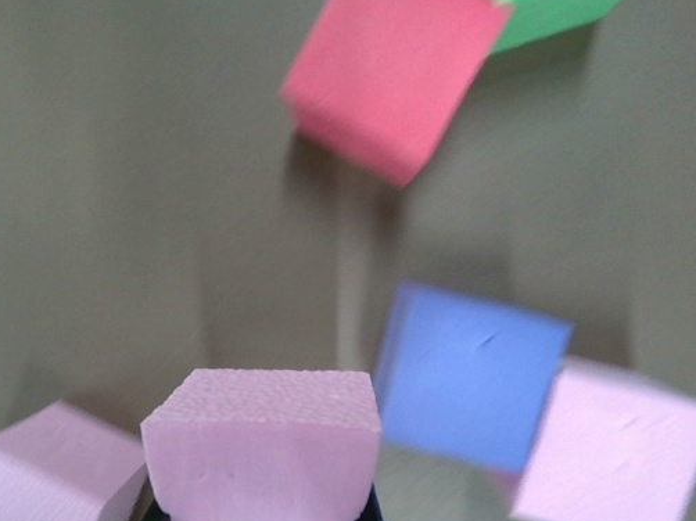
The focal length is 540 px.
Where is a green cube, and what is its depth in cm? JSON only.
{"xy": [548, 10], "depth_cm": 20.5}
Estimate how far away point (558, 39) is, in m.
0.241
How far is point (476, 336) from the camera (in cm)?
20.2
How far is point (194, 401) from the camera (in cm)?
14.3
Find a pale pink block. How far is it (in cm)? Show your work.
Pixel: (621, 449)
Edges: (541, 433), (693, 490)
Size in pixels = sqrt((693 - 541)**2 + (490 - 433)**2) = 162 px
Real size ~ 6.1 cm
Distance = focal length * real size / size in pixels = 540 * 6.1 / 162 = 20.3 cm
